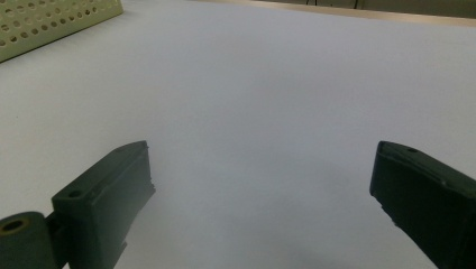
Of the two, pixel (x=136, y=109) and the basket seen at (x=51, y=21), the farther is the basket seen at (x=51, y=21).
Between pixel (x=456, y=179) and pixel (x=180, y=252), the one that comes first in depth is pixel (x=456, y=179).
The additional distance from the camera to pixel (x=359, y=138), beyond pixel (x=455, y=229), is 128 mm.
